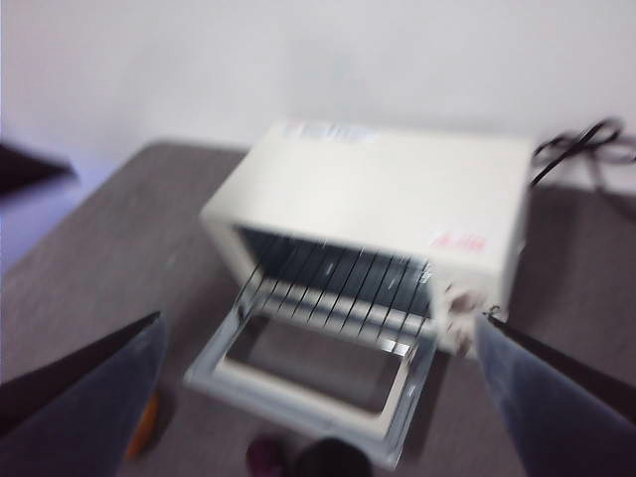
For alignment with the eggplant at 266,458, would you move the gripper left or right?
left

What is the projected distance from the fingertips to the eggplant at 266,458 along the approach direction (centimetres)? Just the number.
27.3

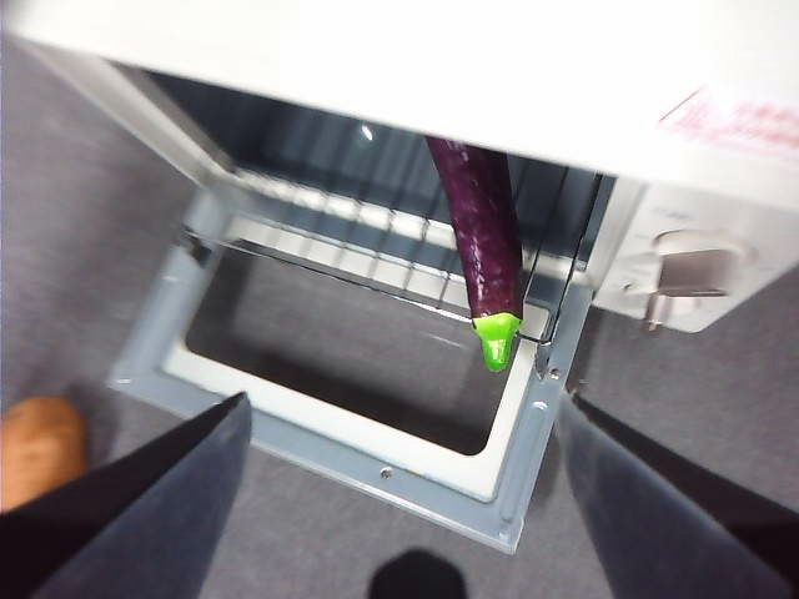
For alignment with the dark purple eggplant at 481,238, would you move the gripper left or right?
right

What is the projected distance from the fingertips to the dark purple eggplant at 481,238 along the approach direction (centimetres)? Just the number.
16.9

